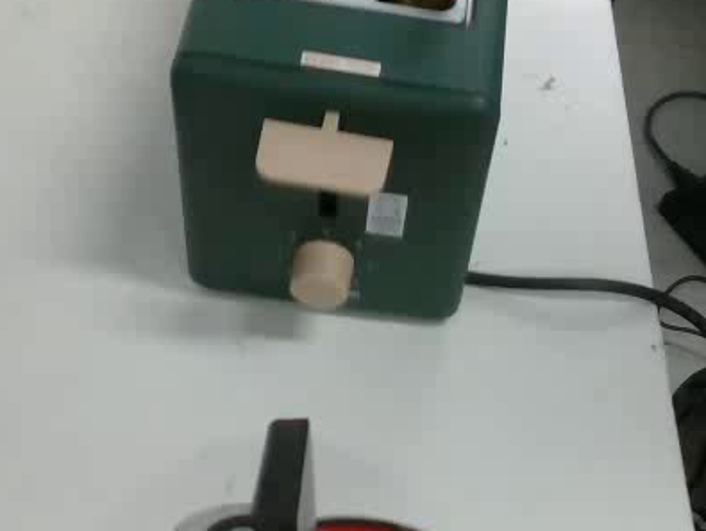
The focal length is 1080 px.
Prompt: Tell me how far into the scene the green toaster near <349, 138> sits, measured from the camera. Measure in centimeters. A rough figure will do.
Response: 41 centimeters.

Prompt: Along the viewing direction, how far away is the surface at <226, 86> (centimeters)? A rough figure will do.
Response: 41 centimeters.

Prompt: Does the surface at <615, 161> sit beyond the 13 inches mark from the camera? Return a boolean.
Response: True

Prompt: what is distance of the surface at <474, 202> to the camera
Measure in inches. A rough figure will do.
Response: 18 inches.

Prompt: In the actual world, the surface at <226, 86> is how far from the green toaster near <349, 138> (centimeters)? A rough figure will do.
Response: 5 centimeters.

